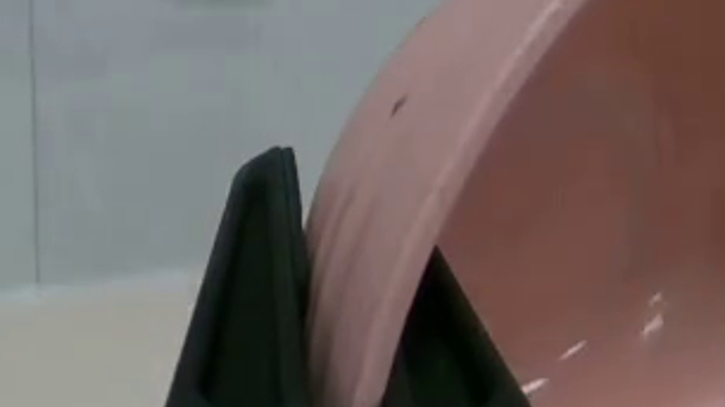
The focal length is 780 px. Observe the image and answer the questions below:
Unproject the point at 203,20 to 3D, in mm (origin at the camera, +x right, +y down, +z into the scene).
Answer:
(-135, -153, 640)

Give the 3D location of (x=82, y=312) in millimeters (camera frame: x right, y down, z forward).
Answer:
(-263, 102, 694)

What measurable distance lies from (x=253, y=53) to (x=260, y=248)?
0.604 meters

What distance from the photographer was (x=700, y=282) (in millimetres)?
168

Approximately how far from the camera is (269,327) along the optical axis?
0.282 feet

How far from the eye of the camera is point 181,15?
62.8 cm

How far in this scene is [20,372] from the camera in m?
0.602

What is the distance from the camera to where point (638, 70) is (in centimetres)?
14.9

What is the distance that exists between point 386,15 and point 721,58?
0.607m

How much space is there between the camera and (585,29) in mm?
141

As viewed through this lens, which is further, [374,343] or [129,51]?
[129,51]

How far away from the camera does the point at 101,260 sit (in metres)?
0.695

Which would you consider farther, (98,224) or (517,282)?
(98,224)

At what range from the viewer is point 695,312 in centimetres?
16.8

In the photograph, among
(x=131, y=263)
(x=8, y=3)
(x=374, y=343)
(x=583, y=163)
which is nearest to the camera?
(x=374, y=343)

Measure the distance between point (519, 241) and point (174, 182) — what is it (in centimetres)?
57.8

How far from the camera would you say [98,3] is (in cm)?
58.7

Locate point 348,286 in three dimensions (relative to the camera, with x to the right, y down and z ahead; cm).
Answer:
(-0.2, 0.9, 8.3)

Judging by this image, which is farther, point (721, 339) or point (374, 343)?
point (721, 339)

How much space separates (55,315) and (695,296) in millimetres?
628

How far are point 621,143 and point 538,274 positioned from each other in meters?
0.030

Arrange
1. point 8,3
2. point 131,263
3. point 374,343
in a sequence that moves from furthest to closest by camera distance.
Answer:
1. point 131,263
2. point 8,3
3. point 374,343
